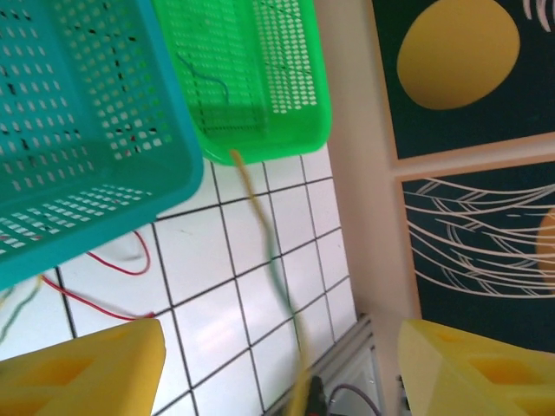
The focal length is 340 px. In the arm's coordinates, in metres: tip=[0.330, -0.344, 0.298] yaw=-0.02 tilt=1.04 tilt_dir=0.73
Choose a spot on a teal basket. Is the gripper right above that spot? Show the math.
Teal basket: pixel (101, 151)
Going straight down, the gripper lands at: (0, 290)
Error right in the image ~ 0.062 m
Error up in the image ~ 0.128 m
Image right, in the arm's axes = (cos(yaw), sin(yaw)) = (cos(-0.02), sin(-0.02)) = (1.000, -0.020)
Image up, in the arm's axes = (-sin(yaw), cos(yaw)) = (0.020, 1.000)
Move = error right * image right + error up * image up = 0.062 * (1.000, -0.020) + 0.128 * (0.020, 1.000) = (0.065, 0.127) m
New position = tip + move = (0.330, -0.344) + (0.065, 0.127) = (0.395, -0.217) m
Distance to move = sqrt(0.065**2 + 0.127**2) = 0.143 m
Lined up (within 0.02 m)? 0.143 >= 0.02, so no
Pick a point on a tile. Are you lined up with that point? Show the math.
Tile: pixel (192, 238)
Going straight down, the gripper lands at: (0, 290)
Error right in the image ~ 0.180 m
Error up in the image ~ 0.052 m
Image right, in the arm's axes = (cos(yaw), sin(yaw)) = (cos(-0.02), sin(-0.02)) = (1.000, -0.020)
Image up, in the arm's axes = (-sin(yaw), cos(yaw)) = (0.020, 1.000)
Move = error right * image right + error up * image up = 0.180 * (1.000, -0.020) + 0.052 * (0.020, 1.000) = (0.181, 0.048) m
New position = tip + move = (0.330, -0.344) + (0.181, 0.048) = (0.511, -0.296) m
Distance to move = sqrt(0.181**2 + 0.048**2) = 0.187 m
Lined up (within 0.02 m)? 0.187 >= 0.02, so no
